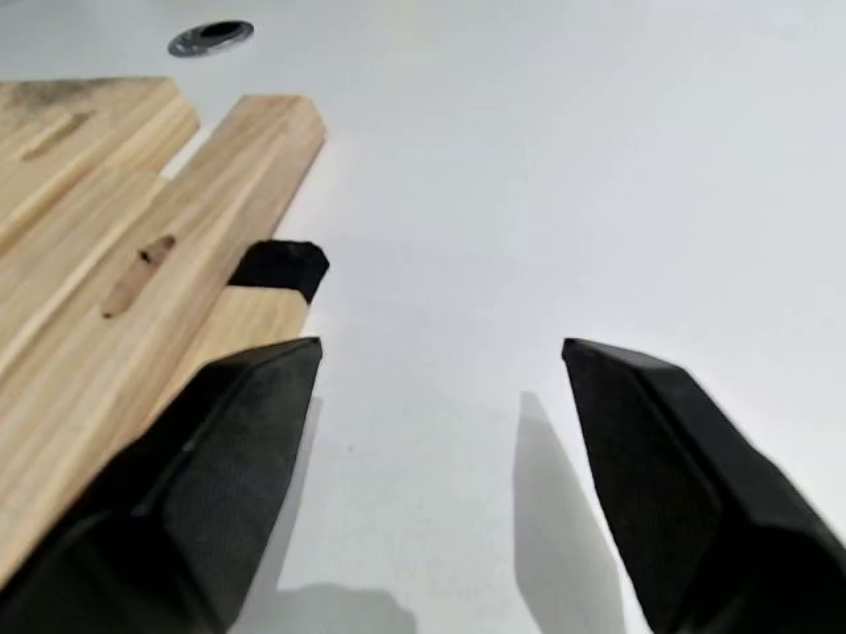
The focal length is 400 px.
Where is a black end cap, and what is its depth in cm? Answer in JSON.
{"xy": [279, 267], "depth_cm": 13.1}
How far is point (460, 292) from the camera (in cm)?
13.1
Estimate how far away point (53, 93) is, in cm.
18.4
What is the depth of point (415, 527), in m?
0.093
